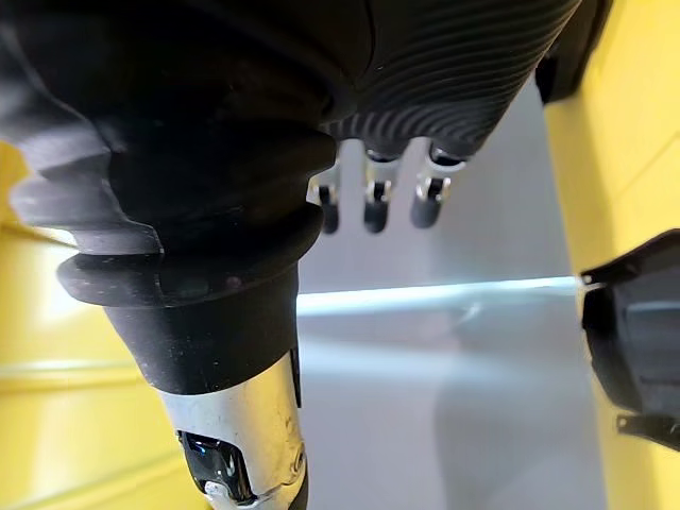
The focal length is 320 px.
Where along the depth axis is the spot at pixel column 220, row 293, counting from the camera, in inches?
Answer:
2.5 in
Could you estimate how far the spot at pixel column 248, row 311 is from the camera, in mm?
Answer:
74 mm
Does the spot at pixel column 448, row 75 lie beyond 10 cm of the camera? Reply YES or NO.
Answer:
NO
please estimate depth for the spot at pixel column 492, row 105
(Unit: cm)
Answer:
8.4 cm
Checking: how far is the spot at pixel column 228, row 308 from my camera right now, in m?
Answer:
0.071 m
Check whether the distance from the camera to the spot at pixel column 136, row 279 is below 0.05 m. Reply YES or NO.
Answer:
NO
